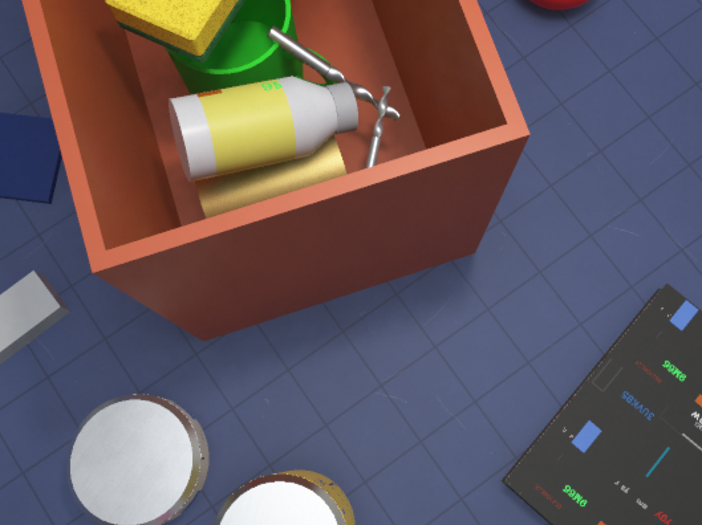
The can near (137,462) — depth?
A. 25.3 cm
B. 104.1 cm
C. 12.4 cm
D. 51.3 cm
D.
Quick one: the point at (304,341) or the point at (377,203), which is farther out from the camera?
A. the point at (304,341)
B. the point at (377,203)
A.
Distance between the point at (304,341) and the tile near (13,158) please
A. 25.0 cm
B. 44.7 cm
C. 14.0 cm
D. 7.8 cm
A.
